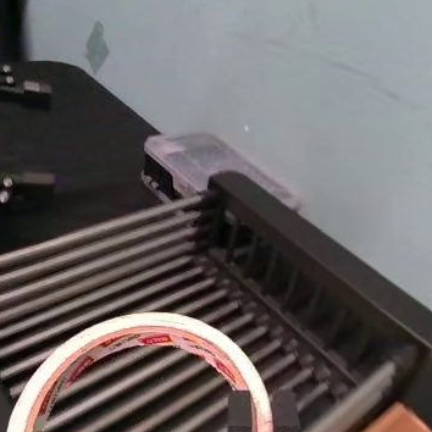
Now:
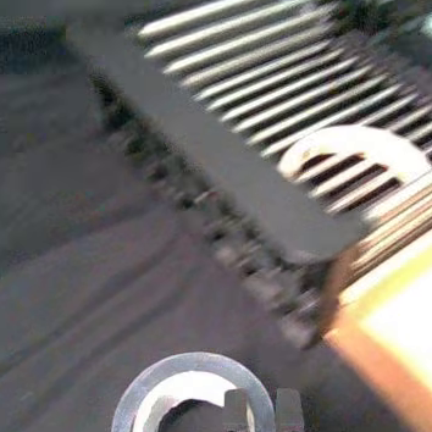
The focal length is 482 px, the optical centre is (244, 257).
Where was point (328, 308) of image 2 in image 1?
out of view
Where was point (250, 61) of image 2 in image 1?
[102, 281]
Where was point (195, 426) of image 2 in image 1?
out of view
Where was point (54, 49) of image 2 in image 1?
out of view
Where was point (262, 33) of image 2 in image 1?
[116, 257]
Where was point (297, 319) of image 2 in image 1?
out of view
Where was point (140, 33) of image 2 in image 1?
out of view
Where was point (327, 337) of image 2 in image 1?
out of view
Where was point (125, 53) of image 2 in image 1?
out of view
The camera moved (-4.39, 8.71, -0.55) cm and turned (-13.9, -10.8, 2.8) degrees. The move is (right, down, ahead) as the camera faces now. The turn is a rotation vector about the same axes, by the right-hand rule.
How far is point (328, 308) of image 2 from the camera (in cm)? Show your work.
Same point in image 1: out of view, so can't triangulate
Depth ≈ 22.3 cm
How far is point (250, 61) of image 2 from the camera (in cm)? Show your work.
Same point in image 1: (102, 281)
Lens distortion: small
Corrected for the turn = (102, 281) rotated by (13.9, 10.8, -2.8) degrees = (194, 168)
Disparity in y = 168 - 61 = 107 px
Pixels from centre = 168 - 257 = -89 px
Depth = (focal length × move down - pixels from centre × move ahead) / disparity = (482 × 8.71 - (-89) × (-0.55)) / 107 = (4198.22 - 48.95) / 107 = 4149.27 / 107 = 38.8 cm
